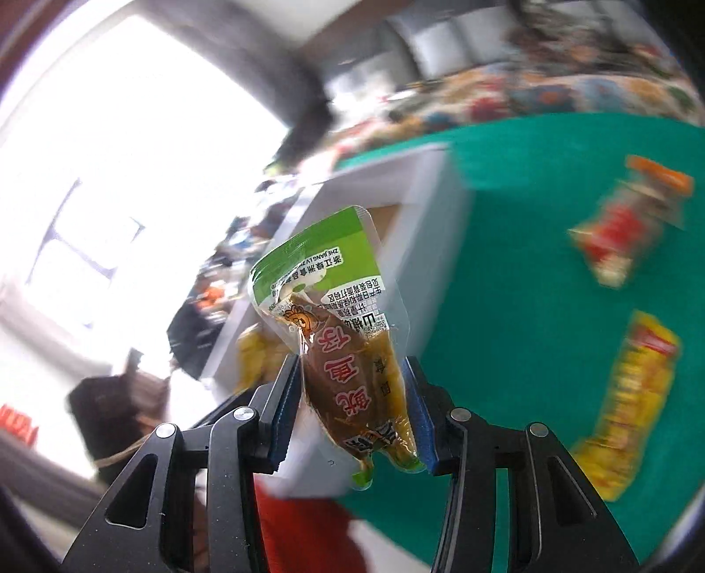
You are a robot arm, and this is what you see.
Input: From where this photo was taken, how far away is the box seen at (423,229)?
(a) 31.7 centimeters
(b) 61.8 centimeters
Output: (a) 31.7 centimeters
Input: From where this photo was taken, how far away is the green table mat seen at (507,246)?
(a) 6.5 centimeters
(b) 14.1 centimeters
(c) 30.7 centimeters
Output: (c) 30.7 centimeters
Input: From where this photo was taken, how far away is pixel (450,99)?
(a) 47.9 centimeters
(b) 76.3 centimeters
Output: (b) 76.3 centimeters
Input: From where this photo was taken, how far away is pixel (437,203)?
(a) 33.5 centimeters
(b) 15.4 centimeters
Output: (a) 33.5 centimeters
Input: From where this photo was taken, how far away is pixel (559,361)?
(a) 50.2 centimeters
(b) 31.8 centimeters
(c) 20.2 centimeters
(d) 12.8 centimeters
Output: (c) 20.2 centimeters
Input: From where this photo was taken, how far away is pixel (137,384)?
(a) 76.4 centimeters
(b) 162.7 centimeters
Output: (b) 162.7 centimeters
